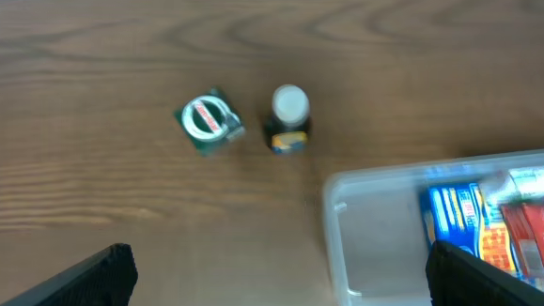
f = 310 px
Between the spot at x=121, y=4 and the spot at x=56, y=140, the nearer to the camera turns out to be the spot at x=56, y=140.
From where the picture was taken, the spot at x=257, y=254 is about 34.3 cm away.
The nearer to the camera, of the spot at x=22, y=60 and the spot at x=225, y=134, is the spot at x=225, y=134.
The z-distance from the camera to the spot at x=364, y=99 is 40.1 cm.
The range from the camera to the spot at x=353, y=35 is 43.1 cm.
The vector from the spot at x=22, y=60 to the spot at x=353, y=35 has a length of 46.9 cm.
